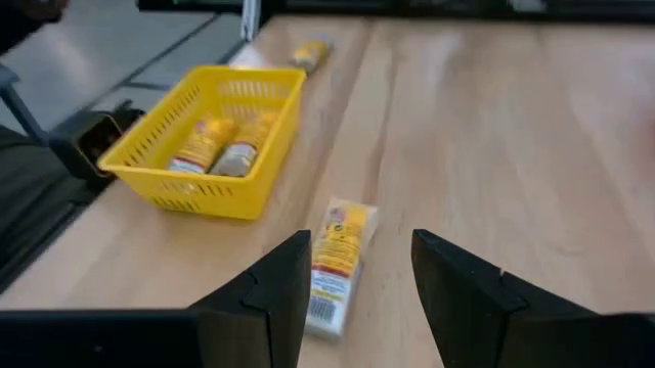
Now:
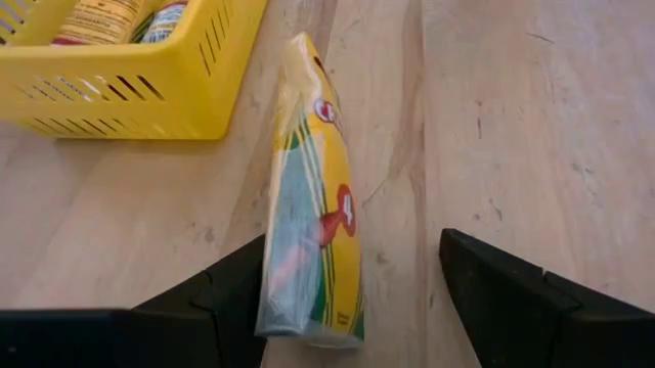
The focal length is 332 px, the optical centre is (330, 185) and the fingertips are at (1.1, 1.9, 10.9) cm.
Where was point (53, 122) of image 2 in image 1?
[168, 200]
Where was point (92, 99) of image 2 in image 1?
[189, 193]
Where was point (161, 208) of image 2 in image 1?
[217, 255]
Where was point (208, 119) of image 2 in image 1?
[252, 208]
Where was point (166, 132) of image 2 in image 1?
[226, 212]
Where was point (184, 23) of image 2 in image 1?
[256, 166]
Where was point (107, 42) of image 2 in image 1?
[202, 160]
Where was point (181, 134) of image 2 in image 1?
[234, 214]
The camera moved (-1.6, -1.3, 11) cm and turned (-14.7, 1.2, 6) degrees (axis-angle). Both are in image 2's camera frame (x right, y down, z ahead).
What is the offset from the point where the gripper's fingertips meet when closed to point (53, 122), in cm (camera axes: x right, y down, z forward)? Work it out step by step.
In image 1: (168, 200)
Lens distortion: small
With the camera's turn undone = (168, 200) rotated by (14.7, -1.2, -6) degrees = (155, 132)
Parallax in x = 155 - 53 = 102 px
Pixels from centre = 155 - 330 = -175 px
Depth = (focal length * move right - pixels from centre * move ahead) / parallax = (332 * (-1.6) - (-175) * 11) / 102 = (-531.2 - (-1925)) / 102 = 1393.8 / 102 = 13.7 cm
Right of the camera ~ -11.6 cm
Down from the camera ~ -2.6 cm
Offset = (right, down, depth) - fingertips = (-11.6, -2.6, 13.7) - (1.1, 1.9, 10.9) = (-12.7, -4.5, 2.8) cm
Between the fingers? no
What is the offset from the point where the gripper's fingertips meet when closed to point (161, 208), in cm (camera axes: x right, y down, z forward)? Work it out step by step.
In image 1: (217, 255)
Lens distortion: small
With the camera's turn undone = (217, 255) rotated by (14.7, -1.2, -6) degrees = (215, 181)
Parallax in x = 215 - 161 = 54 px
Pixels from centre = 215 - 330 = -115 px
Depth = (focal length * move right - pixels from centre * move ahead) / parallax = (332 * (-1.6) - (-115) * 11) / 54 = (-531.2 - (-1265)) / 54 = 733.8 / 54 = 13.6 cm
Right of the camera = (x - centre x) * depth / focal length = (161 - 330) * 13.6 / 332 = -6.9 cm
Down from the camera = (y - centre y) * depth / focal length = (208 - 185) * 13.6 / 332 = 0.9 cm
Offset = (right, down, depth) - fingertips = (-6.9, 0.9, 13.6) - (1.1, 1.9, 10.9) = (-8.0, -1.0, 2.7) cm
Between the fingers? no
